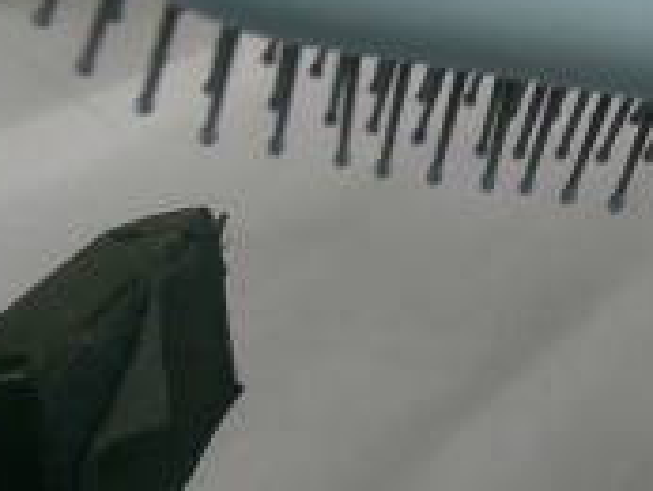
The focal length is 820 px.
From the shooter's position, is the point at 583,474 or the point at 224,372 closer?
the point at 224,372

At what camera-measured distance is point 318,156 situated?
0.22m

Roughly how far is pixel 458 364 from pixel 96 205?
0.09 m

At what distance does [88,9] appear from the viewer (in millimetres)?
262

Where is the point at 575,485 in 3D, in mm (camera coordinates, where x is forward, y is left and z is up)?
(159, -51, -49)

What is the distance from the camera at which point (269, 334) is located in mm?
184

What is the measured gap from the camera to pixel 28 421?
7.3 cm

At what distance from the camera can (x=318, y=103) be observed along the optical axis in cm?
24.0

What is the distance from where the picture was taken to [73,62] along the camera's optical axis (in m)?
0.24

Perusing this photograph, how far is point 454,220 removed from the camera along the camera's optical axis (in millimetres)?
210

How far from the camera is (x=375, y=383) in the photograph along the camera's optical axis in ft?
0.58

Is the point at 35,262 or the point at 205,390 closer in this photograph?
the point at 205,390

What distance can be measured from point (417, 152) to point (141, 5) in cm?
9.8

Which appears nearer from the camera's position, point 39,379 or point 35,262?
point 39,379

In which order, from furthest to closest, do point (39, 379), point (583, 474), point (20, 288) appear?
point (20, 288)
point (583, 474)
point (39, 379)

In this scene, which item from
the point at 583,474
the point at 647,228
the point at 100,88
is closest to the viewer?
the point at 583,474

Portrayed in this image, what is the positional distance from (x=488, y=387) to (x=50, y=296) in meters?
0.11

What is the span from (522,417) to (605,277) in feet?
0.16

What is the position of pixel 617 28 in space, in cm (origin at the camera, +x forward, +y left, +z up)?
(7.7, -2.8, 2.1)

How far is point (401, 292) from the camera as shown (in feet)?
0.63

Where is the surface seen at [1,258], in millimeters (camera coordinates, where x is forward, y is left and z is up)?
(196, 68, -4)

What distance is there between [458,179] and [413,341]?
0.06 metres

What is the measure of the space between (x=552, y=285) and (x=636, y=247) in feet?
0.10
